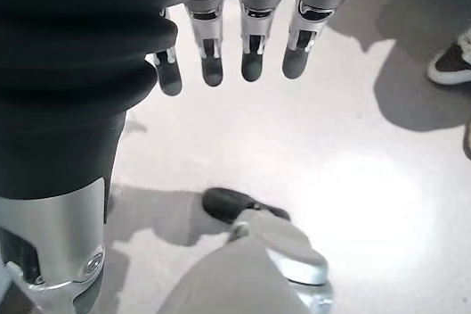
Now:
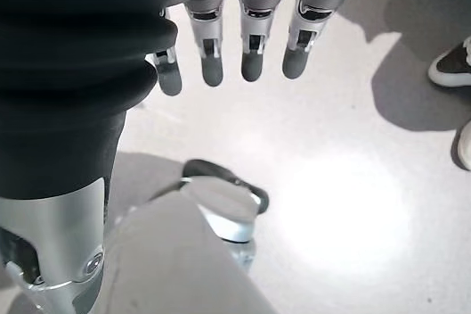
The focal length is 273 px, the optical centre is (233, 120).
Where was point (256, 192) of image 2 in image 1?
[278, 213]
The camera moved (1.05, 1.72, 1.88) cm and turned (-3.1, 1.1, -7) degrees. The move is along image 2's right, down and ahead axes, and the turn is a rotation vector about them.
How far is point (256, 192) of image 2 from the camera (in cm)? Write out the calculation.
Same point in image 1: (278, 213)
Lens distortion: small
Corrected for the turn = (278, 213) rotated by (3.1, -1.1, 7) degrees = (261, 201)
Parallax in y = 201 - 192 = 9 px, too small to triangulate
Depth by eye: about 56.4 cm
